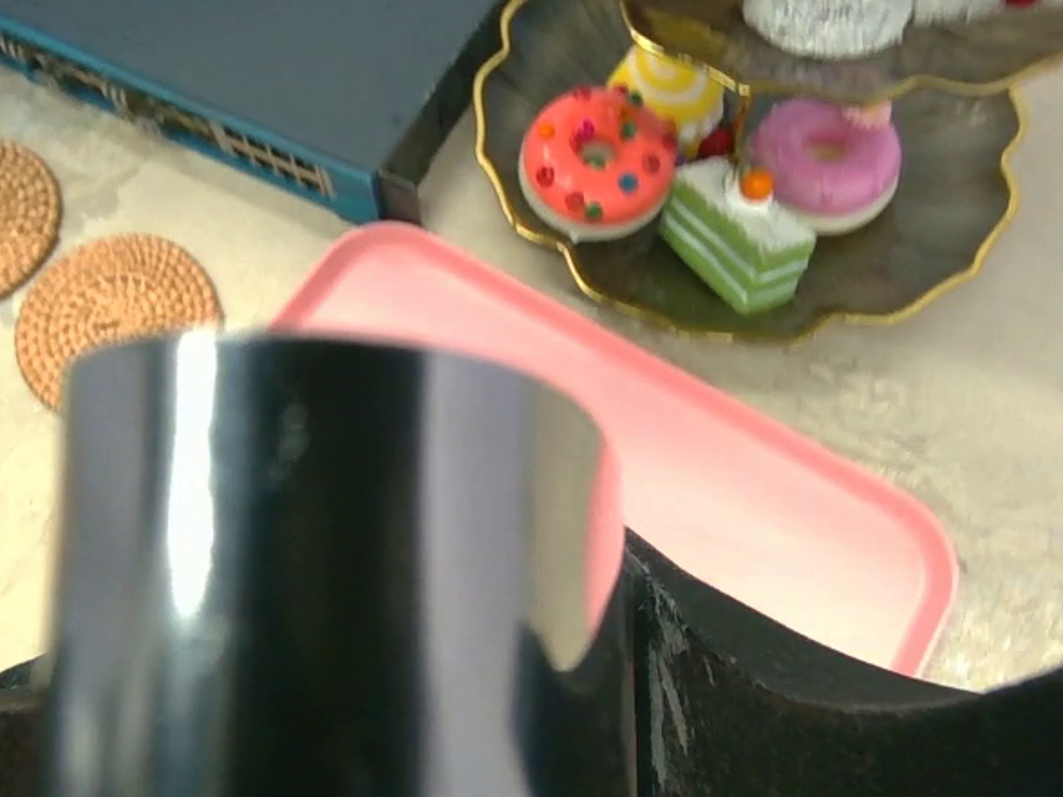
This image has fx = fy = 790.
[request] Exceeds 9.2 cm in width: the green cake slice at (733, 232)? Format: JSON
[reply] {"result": false}
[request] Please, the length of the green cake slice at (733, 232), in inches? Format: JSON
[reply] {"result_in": 2.7}
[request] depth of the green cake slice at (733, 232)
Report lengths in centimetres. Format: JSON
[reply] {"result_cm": 32.3}
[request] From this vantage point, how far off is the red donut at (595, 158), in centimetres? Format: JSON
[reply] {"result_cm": 33.6}
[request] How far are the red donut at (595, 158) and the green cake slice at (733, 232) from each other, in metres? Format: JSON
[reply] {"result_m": 0.066}
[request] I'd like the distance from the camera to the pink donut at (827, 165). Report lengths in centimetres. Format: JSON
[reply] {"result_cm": 34.5}
